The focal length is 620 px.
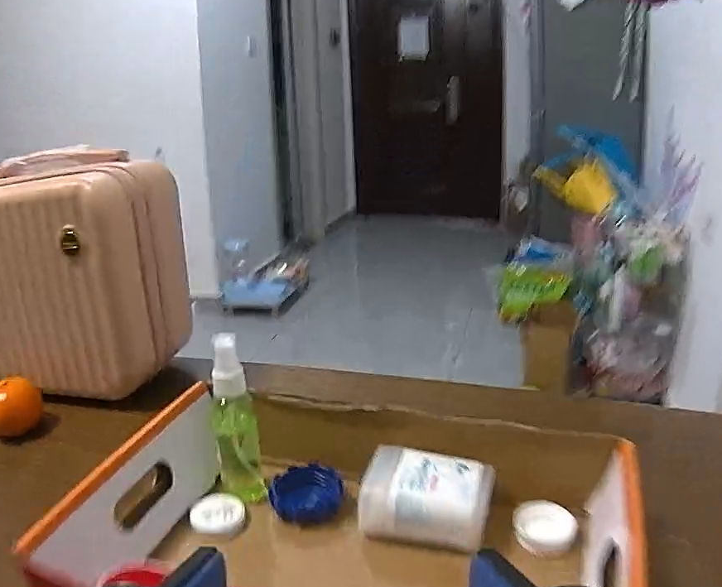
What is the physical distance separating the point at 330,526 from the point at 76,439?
0.281 metres

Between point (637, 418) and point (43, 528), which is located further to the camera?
point (637, 418)

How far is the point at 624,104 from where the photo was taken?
263.2 centimetres

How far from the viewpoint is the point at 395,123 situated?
4.660 metres

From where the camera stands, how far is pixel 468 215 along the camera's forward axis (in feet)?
15.584

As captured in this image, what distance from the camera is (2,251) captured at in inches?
21.44

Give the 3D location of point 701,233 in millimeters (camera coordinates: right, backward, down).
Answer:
(1013, -1648, -221)

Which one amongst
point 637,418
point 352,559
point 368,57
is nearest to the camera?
point 352,559

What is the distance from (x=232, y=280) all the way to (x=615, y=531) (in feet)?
9.469

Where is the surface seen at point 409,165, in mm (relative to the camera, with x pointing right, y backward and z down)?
(373, -4737, -1009)

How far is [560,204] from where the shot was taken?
113.34 inches

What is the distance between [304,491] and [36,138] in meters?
3.183

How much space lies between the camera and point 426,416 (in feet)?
1.387

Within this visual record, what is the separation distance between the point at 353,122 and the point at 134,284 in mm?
4383

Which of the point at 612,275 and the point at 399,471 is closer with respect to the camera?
the point at 399,471

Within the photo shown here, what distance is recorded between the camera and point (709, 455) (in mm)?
476

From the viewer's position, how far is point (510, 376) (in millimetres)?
2293

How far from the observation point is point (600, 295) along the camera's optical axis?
2.107 m

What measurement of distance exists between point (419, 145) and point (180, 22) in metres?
2.453

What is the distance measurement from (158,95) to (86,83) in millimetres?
437

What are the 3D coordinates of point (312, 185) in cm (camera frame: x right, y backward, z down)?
(-31.9, -409.1, -73.3)

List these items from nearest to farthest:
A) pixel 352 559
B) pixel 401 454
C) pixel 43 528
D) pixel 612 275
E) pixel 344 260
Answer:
1. pixel 43 528
2. pixel 352 559
3. pixel 401 454
4. pixel 612 275
5. pixel 344 260

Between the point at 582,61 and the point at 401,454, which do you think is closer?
the point at 401,454
